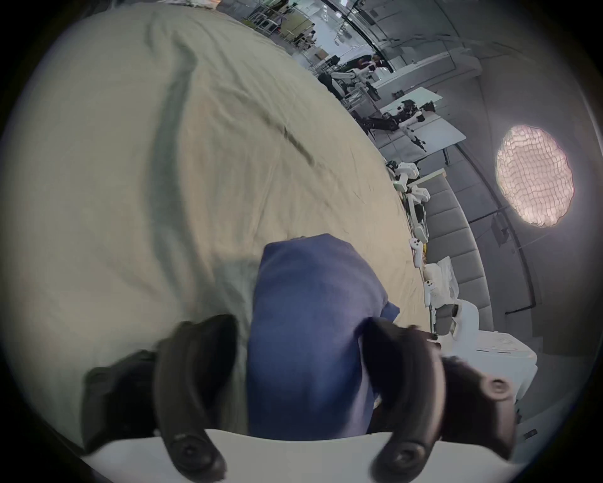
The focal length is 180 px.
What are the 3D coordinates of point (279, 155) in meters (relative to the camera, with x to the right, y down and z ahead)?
(-0.025, -0.096, 0.182)

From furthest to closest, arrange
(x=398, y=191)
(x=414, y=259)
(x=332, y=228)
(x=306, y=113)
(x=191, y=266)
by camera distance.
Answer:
(x=398, y=191) > (x=414, y=259) > (x=306, y=113) > (x=332, y=228) > (x=191, y=266)

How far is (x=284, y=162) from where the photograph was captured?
0.602 ft

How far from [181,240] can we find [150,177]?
0.05 meters

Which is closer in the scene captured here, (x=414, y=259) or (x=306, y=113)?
(x=306, y=113)

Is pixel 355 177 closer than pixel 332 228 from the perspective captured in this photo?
No

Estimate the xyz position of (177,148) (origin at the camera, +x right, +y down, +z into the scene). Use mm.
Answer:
(-89, -67, 95)

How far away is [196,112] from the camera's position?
11.2 cm

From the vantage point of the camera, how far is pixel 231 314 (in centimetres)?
9.6

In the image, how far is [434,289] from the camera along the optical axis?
26.85 inches

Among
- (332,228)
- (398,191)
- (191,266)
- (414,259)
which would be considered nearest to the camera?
(191,266)

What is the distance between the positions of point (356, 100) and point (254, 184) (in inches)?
172.54

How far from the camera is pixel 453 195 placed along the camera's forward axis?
0.89 metres

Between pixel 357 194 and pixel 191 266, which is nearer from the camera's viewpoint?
pixel 191 266

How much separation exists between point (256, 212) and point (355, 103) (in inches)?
168.87

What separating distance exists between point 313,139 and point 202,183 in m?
0.22

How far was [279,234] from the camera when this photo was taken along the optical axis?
14.6cm

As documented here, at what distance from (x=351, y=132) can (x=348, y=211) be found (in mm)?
462

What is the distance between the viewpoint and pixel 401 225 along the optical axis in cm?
61.1

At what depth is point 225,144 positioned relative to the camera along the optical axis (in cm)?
12.9

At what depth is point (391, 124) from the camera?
6.740ft

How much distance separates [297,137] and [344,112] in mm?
688

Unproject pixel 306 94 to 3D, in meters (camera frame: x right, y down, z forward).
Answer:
(0.012, -0.381, 0.357)
